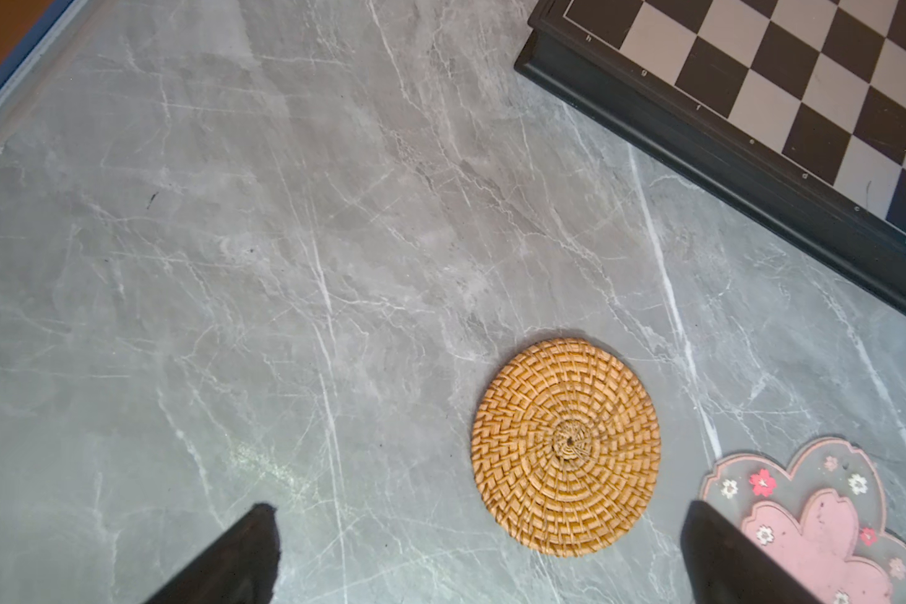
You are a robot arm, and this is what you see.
How far above or below the gripper's pointing line does the chessboard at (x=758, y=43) sit in the in-hand camera?
Offset is 4 inches up.
pointing line of jaws within 1.9 inches of the tan rattan coaster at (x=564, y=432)
no
The chessboard: how far in front of the fingers, along the direction the hand points?
9 inches.
how much to nudge the hand left or right for the chessboard
7 inches right, roughly.
Give the along-axis distance from the fingertip plane to the tan rattan coaster.
Something like 4 inches.
